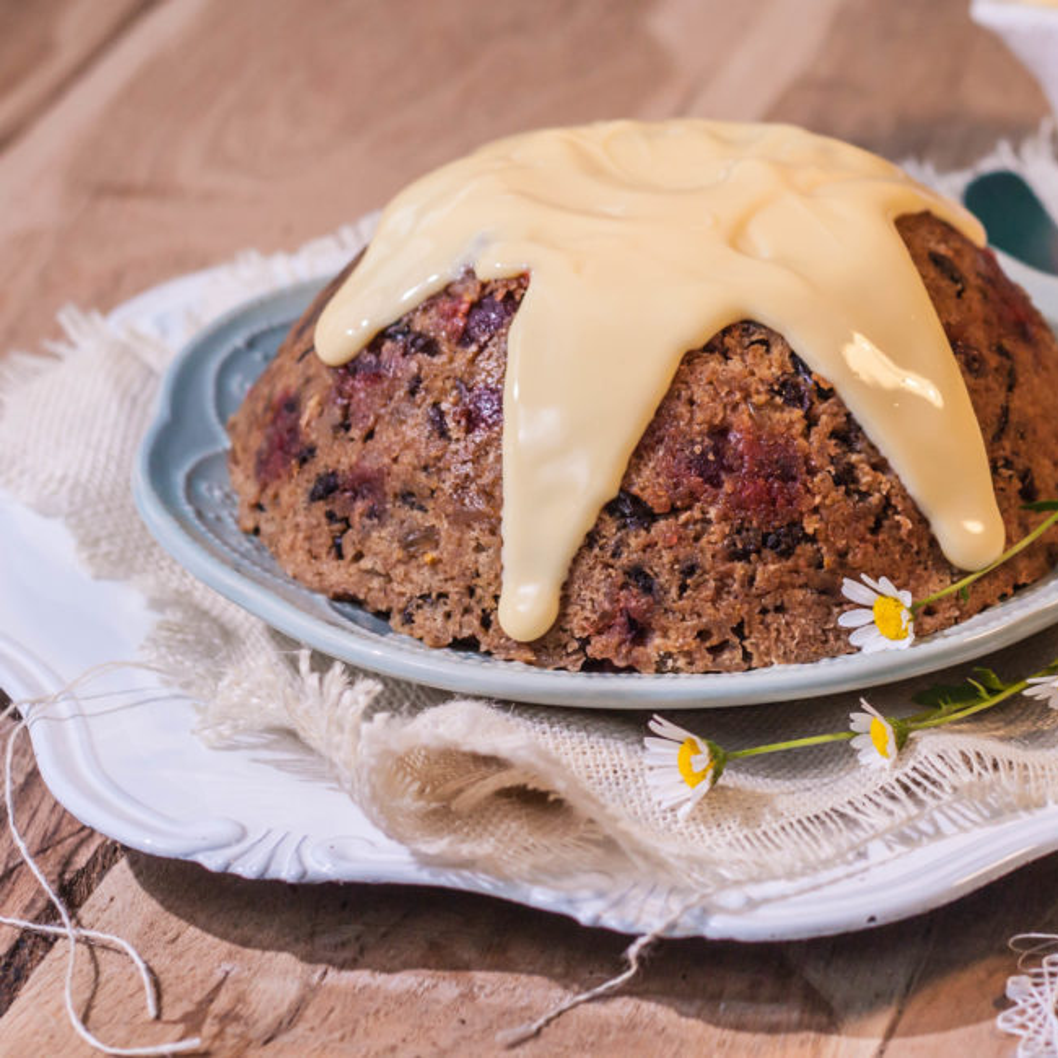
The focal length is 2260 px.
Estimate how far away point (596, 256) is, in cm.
49.7
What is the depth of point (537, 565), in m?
0.489
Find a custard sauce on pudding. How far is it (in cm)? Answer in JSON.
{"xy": [668, 292], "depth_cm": 49.0}
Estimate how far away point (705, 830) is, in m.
0.473
